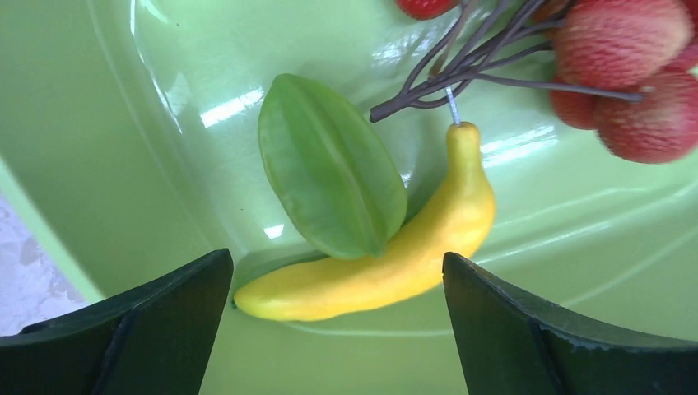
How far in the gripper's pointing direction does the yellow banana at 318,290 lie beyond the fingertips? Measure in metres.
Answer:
0.012 metres
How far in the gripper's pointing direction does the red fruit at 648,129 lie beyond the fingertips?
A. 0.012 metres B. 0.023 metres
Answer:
B
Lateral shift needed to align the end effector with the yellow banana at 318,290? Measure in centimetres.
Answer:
1.2 centimetres left
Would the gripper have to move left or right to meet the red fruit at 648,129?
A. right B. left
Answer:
A
